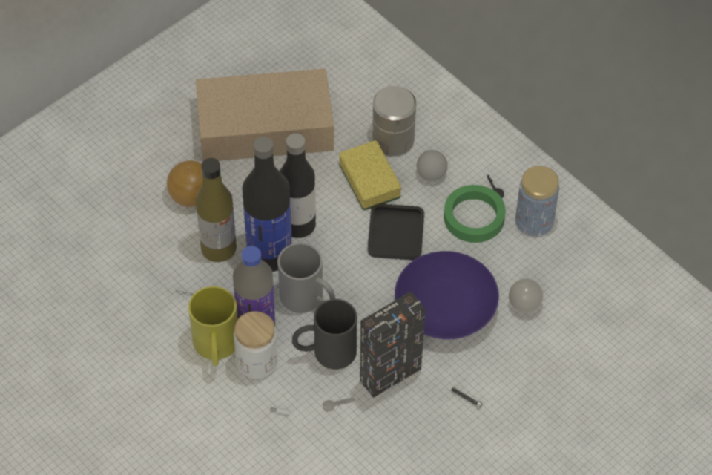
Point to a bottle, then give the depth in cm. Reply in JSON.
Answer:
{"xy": [215, 214], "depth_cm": 305.1}

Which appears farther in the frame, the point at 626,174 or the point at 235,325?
the point at 626,174

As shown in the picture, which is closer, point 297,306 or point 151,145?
point 297,306

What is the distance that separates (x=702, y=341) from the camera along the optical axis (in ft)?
10.11

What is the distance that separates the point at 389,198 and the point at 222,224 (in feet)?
1.02

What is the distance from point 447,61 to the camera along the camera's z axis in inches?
169.16

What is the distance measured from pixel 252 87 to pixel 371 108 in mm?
219

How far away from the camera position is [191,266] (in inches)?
124.39

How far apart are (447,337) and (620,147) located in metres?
1.24

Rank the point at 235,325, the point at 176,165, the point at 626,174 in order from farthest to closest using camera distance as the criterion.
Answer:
the point at 626,174 > the point at 176,165 > the point at 235,325

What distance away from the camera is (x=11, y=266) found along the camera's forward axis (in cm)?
315.8

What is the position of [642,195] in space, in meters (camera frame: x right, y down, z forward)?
(0.618, -0.090, 4.089)

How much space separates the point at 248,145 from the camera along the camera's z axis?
3257mm

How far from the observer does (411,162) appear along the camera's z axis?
3.28 meters

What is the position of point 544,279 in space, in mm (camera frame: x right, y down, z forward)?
(312, 70, 3149)

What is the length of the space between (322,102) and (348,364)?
49.0cm

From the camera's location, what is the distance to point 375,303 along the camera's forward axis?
122.84 inches

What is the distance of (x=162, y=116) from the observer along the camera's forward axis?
3.34 metres

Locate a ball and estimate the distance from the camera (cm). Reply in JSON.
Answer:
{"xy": [526, 295], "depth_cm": 306.9}
